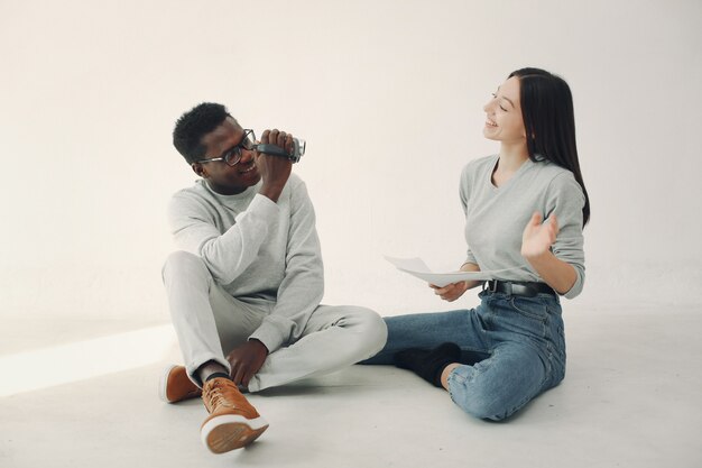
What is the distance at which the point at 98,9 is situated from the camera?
3996mm

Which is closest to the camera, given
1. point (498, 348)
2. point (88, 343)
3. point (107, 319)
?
point (498, 348)

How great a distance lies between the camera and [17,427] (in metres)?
1.92

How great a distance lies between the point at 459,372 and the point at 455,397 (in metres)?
0.08

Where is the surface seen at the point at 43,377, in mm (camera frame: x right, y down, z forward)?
(-1010, 471, 2449)

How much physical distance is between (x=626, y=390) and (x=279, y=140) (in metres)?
1.26

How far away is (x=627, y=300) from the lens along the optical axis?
150 inches

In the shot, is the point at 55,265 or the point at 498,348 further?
the point at 55,265

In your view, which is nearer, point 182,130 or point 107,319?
point 182,130

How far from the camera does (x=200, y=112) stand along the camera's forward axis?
230 centimetres

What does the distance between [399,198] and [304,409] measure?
2.12 metres

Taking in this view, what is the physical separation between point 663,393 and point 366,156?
2189 mm

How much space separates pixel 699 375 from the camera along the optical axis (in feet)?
7.74

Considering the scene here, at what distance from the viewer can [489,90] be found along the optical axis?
395cm

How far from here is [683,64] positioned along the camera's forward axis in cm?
391

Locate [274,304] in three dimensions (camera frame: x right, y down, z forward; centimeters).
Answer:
(-24, 22, 229)

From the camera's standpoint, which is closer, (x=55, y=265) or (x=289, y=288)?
(x=289, y=288)

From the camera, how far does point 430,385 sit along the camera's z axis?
226 centimetres

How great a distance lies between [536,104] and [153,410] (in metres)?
1.36

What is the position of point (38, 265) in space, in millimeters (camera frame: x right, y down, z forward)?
(-1699, 171, 4062)

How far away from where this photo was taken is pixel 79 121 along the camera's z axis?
13.2 feet

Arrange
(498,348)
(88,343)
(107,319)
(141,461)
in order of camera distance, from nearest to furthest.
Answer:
(141,461)
(498,348)
(88,343)
(107,319)

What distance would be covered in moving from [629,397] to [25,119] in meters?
3.37
